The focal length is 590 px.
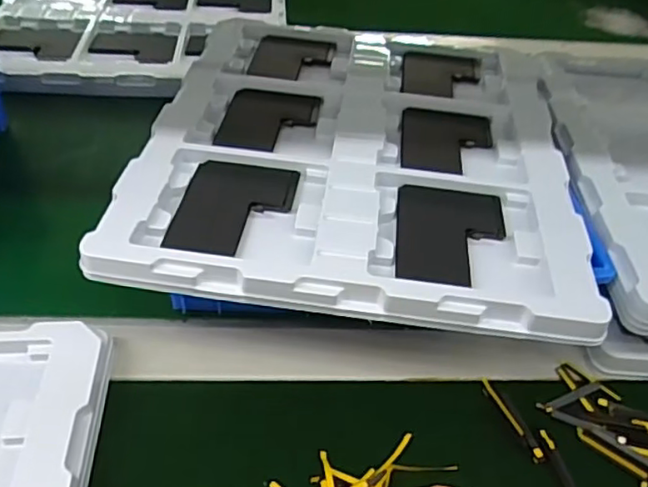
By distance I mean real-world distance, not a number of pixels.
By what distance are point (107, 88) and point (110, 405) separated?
0.339 m

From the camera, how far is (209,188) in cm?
36.8

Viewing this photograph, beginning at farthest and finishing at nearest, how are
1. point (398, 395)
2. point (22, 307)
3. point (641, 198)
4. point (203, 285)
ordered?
1. point (22, 307)
2. point (641, 198)
3. point (398, 395)
4. point (203, 285)

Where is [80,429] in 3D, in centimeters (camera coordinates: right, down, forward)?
(-12.6, 9.6, 30.7)

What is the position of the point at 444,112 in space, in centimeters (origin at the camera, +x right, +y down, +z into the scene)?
(9.4, -10.2, 46.2)

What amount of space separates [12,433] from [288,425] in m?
0.143

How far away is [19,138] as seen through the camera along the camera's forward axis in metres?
0.523

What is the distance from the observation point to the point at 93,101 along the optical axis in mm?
552

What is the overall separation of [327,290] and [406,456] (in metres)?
0.102

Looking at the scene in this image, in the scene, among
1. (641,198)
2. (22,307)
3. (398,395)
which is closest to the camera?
(398,395)

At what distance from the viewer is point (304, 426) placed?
0.334 metres

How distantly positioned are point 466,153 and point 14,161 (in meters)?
0.381

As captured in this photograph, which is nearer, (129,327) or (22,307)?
(129,327)

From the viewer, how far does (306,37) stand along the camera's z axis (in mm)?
540

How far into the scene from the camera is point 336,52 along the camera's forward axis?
0.519 metres

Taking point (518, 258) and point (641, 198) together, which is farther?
point (641, 198)

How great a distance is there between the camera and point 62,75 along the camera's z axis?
0.568 m

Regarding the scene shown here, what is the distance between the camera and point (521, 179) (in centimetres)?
39.1

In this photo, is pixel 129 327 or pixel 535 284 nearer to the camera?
pixel 535 284

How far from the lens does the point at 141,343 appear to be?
36.4cm

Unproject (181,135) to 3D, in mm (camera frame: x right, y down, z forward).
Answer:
(-95, -72, 396)

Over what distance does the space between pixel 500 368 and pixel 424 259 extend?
94mm

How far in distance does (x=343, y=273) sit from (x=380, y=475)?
0.107m
